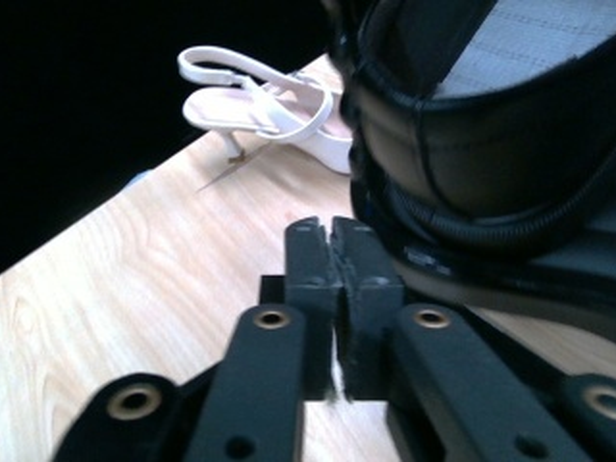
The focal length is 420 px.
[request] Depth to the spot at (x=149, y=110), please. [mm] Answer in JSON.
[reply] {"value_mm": 684}
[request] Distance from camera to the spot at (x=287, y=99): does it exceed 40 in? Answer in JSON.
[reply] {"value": false}
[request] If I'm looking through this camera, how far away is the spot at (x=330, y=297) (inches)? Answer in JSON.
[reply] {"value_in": 3.2}
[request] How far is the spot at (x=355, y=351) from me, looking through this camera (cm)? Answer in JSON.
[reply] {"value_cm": 8.1}
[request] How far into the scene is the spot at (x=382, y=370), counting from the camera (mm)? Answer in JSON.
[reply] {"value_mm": 82}
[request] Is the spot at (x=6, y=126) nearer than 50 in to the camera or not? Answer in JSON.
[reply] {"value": true}
